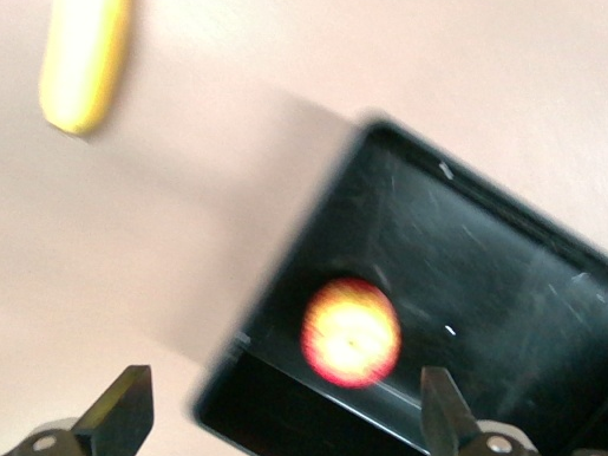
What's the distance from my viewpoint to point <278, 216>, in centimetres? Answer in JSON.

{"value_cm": 38.0}

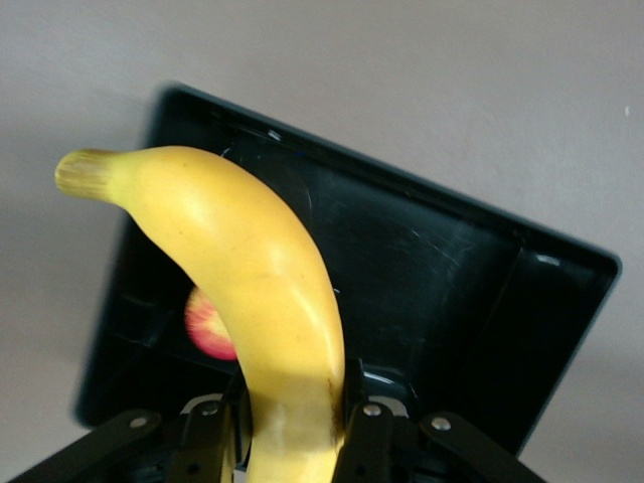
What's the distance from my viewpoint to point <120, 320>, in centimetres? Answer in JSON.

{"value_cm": 28.5}

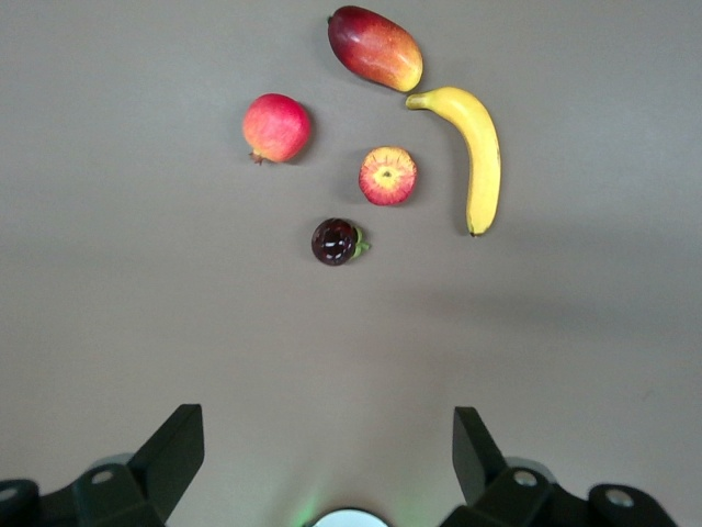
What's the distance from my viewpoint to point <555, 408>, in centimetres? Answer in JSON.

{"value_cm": 60.8}

